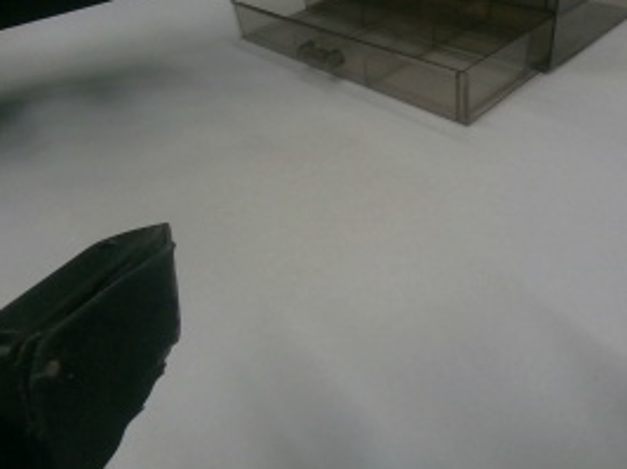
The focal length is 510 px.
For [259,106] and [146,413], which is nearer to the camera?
[146,413]

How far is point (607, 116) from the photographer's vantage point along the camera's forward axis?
255 millimetres

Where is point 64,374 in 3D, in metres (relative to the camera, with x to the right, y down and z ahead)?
(-0.029, 0.017, 0.065)

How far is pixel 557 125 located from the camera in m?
0.257

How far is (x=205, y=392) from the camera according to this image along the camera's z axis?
177 mm

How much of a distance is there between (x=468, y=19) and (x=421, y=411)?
286mm

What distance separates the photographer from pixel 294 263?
0.213m

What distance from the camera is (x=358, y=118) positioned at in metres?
0.293

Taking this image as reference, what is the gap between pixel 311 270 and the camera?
209 mm

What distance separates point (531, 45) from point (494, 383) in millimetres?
214

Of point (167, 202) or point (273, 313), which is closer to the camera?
point (273, 313)

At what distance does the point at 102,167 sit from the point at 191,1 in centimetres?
28.6

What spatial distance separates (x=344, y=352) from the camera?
177mm

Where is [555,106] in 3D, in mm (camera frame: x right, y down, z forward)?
(135, -72, 270)

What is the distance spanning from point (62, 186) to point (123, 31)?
0.239 meters

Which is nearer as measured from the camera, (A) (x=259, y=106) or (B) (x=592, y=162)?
(B) (x=592, y=162)

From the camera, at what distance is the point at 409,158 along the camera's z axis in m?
0.255
